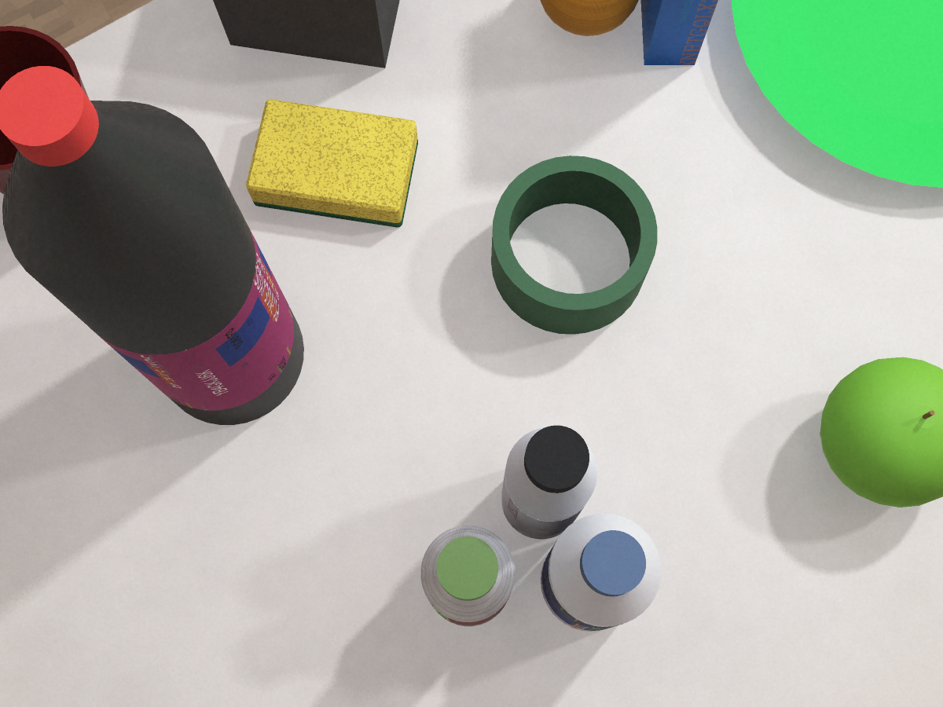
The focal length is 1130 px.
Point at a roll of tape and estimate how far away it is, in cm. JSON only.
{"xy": [592, 193], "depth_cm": 68.4}
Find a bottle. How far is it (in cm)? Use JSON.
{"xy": [548, 481], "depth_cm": 52.0}
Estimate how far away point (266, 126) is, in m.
0.689
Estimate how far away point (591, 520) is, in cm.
56.4
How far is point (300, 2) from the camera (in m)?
0.672
